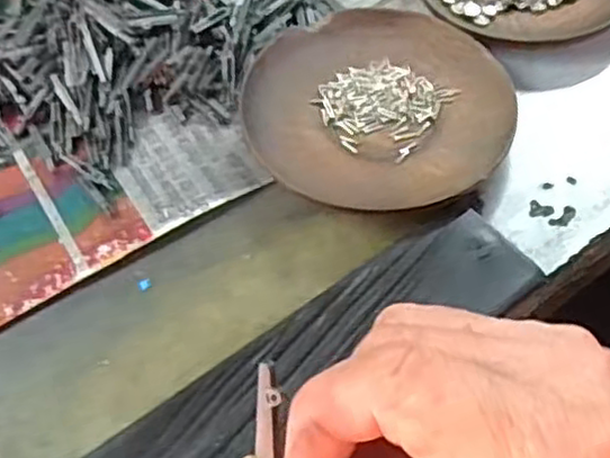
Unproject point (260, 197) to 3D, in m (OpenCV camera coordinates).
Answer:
(-0.018, -0.013, 0.327)

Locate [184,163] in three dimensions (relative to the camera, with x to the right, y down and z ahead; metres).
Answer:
(-0.051, -0.028, 0.337)

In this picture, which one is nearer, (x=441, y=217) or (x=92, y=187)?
(x=441, y=217)

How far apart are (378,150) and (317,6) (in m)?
0.102

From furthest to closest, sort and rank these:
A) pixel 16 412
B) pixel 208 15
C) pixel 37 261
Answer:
pixel 208 15 → pixel 37 261 → pixel 16 412

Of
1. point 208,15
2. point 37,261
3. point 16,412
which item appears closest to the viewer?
point 16,412

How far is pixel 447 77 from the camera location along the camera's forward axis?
0.338m

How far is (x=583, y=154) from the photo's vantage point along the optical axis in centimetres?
31.8

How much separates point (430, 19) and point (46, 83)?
17.9 cm

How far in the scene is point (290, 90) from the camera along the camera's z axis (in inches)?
13.26

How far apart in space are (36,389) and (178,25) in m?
0.175

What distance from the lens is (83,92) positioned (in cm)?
35.5

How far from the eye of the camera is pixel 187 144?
0.343 metres

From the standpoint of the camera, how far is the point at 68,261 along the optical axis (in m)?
0.317

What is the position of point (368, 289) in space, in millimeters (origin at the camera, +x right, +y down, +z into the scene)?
(24, 23, 283)

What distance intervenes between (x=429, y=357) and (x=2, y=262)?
0.736 ft

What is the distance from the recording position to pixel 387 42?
35.2 centimetres

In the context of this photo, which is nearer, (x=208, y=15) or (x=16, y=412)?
(x=16, y=412)

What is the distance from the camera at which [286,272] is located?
0.999 feet

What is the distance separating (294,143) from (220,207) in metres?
0.041

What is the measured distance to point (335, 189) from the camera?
29.9cm
